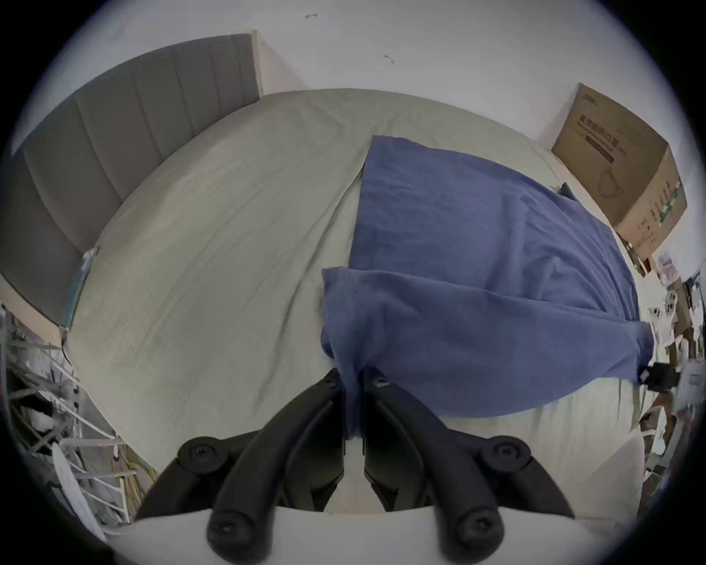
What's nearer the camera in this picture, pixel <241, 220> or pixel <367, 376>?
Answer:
pixel <367, 376>
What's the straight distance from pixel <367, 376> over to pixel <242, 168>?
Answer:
about 0.334 m
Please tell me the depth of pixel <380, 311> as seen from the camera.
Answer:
about 0.149 m
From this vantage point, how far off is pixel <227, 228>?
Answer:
about 0.199 m
